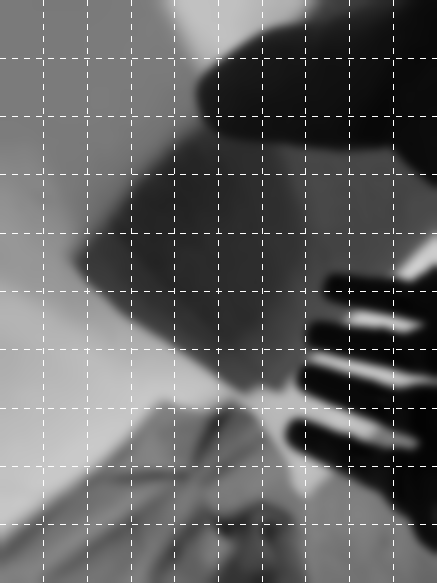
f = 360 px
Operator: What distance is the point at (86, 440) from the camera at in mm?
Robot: 207
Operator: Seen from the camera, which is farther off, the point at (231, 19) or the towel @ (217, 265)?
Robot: towel @ (217, 265)
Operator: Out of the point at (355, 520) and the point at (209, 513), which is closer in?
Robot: point at (209, 513)
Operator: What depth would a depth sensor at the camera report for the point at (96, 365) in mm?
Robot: 183
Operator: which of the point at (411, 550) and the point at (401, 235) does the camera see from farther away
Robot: point at (411, 550)
